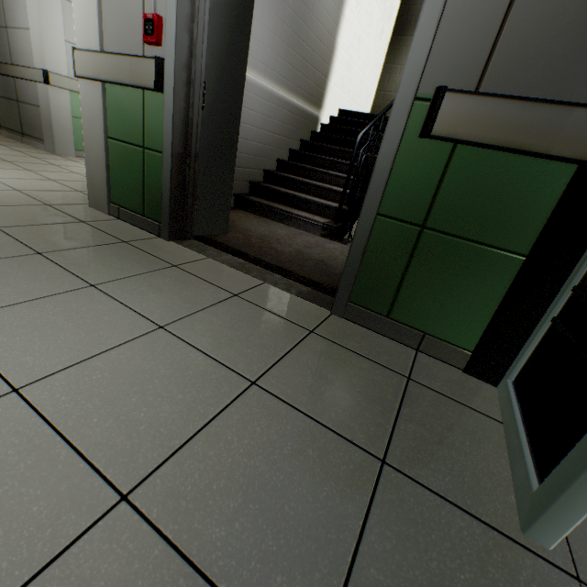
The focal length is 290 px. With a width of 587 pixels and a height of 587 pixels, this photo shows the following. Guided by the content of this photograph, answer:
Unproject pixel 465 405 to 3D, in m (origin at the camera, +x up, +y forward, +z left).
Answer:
(-0.47, 1.23, -0.72)

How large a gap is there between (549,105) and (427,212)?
52cm

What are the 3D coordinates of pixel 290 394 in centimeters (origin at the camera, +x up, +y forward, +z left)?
(-37, 108, 1)

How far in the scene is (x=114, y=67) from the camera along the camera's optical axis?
200cm

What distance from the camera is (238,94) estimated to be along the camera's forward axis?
225 centimetres

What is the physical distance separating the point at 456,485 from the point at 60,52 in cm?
670

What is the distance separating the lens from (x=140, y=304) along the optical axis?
141 centimetres

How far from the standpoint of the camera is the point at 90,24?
203 cm

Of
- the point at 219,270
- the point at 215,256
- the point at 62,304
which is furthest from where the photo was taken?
the point at 215,256

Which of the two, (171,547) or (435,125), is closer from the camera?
(171,547)

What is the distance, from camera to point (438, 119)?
121 cm

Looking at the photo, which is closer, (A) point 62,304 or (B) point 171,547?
(B) point 171,547

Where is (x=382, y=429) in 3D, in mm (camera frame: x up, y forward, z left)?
(-474, 1021, -311)

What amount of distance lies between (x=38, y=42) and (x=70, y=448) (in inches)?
241

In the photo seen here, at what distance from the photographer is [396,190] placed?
55.5 inches

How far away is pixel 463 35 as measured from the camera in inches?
45.0

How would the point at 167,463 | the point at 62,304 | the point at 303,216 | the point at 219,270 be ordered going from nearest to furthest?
the point at 167,463, the point at 62,304, the point at 219,270, the point at 303,216

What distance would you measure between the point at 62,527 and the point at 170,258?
1.59 metres

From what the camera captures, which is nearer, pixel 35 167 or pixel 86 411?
pixel 86 411

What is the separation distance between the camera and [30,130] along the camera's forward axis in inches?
195

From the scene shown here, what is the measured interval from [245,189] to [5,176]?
2505 mm

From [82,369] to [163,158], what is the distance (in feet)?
5.27

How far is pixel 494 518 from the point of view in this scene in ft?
2.68
